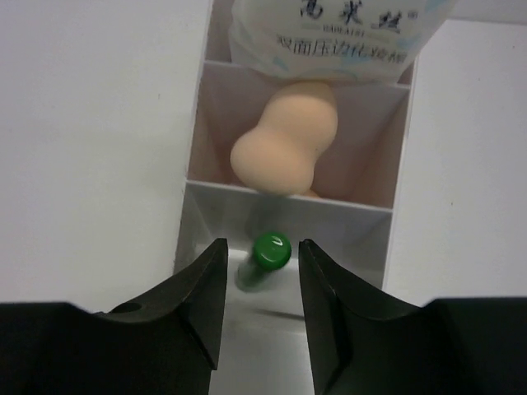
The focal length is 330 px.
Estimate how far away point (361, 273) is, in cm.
16.2
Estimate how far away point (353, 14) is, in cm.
10.5
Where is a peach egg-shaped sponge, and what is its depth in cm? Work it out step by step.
Position in the image: (273, 158)
Opposite edges: (260, 190), (313, 82)
Span in pixels = √((313 - 260)² + (190 - 82)²) = 120 px
True span ≈ 5.1 cm
Depth = focal length · true span / span in pixels = 330 · 5.1 / 120 = 14.0 cm
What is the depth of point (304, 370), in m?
0.192
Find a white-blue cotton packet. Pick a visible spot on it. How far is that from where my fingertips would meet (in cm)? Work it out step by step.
Where the fingertips would meet: pixel (263, 248), depth ≈ 14.9 cm
White-blue cotton packet: pixel (356, 40), depth ≈ 11.5 cm
Forward = object depth - fingertip depth = 11.5 - 14.9 = -3.4 cm
Right of the fingertips ≈ 3.4 cm
Down from the fingertips ≈ -7.9 cm
Distance = √(forward² + right² + down²) = √((-3.4)² + 3.4² + (-7.9)²) = 9.2 cm
